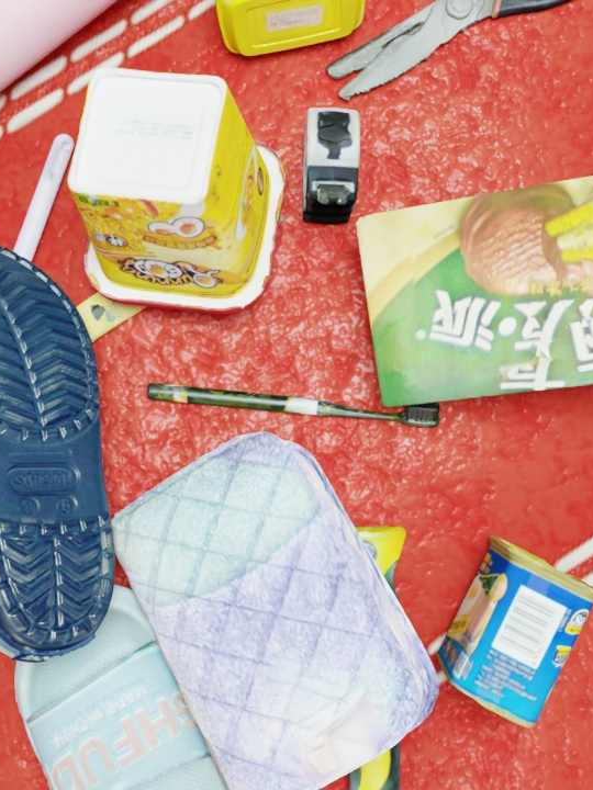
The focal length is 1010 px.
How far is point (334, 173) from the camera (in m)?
0.602
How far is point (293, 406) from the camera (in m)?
0.627
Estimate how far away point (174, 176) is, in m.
0.521
